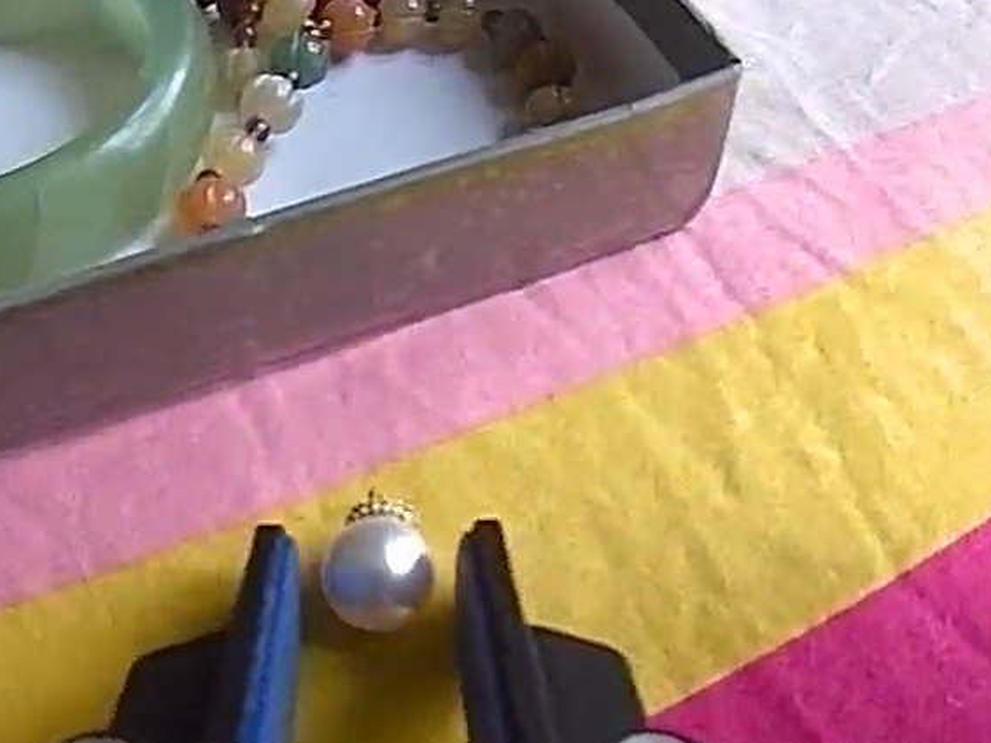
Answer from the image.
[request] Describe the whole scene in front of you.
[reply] An open box holding a green bangle and a string of multicoloured beads sits on a striped cloth of white, pink, yellow and magenta. In front of the box, a shiny pearl-like bead with a gold-coloured cap is between the two dark fingers of your gripper.
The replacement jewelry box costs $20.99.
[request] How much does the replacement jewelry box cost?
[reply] It costs $20.99.
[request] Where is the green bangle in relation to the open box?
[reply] The green bangle is in the open box, next to a string of beads.
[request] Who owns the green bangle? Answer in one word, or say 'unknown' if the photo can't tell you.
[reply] Unknown
